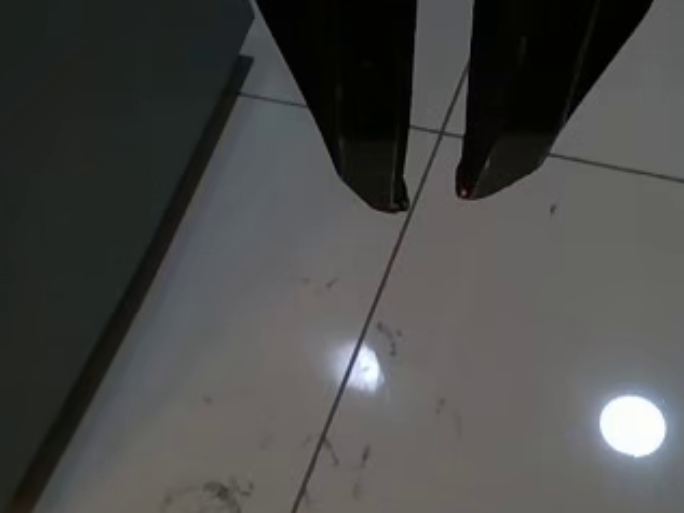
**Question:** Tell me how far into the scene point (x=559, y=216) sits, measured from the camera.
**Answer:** 0.666 m.

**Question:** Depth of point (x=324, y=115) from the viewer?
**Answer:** 0.084 m.

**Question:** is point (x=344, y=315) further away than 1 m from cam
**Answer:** No.

